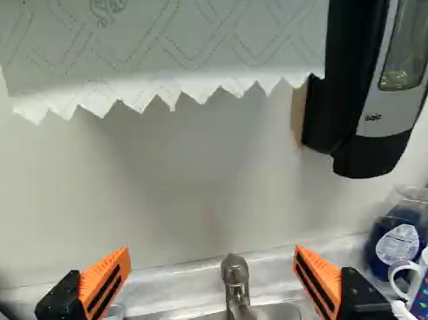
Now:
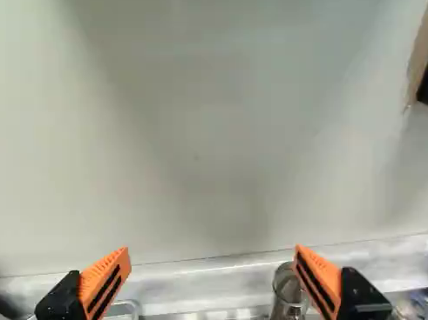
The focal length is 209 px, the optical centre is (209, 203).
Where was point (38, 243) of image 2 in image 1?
[43, 255]
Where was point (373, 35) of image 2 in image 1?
[262, 110]
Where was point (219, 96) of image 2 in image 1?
[174, 147]
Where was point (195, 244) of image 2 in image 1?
[168, 251]
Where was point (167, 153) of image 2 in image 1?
[143, 183]
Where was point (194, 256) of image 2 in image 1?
[169, 262]
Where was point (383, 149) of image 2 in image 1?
[289, 175]
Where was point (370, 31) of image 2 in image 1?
[260, 109]
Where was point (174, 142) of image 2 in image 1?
[147, 175]
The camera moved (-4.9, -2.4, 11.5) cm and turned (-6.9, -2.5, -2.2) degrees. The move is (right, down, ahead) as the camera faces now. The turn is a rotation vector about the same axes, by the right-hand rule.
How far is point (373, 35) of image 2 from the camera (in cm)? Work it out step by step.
Same point in image 1: (262, 110)
Lens distortion: too large to triangulate
Estimated depth ≈ 18.8 cm
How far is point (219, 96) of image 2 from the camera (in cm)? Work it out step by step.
Same point in image 1: (174, 147)
Lens distortion: small
With the camera's turn undone = (174, 147) rotated by (6.9, 2.5, 2.2) degrees = (185, 118)
Shift in x = 185 - 219 = -34 px
Pixels from centre = 185 - 209 = -24 px
Depth = (focal length * move right - pixels from centre * move ahead) / shift = (209 * (-4.9) - (-24) * 11.5) / (-34) = (-1024.1 - (-276)) / (-34) = -748.1 / (-34) = 22.0 cm
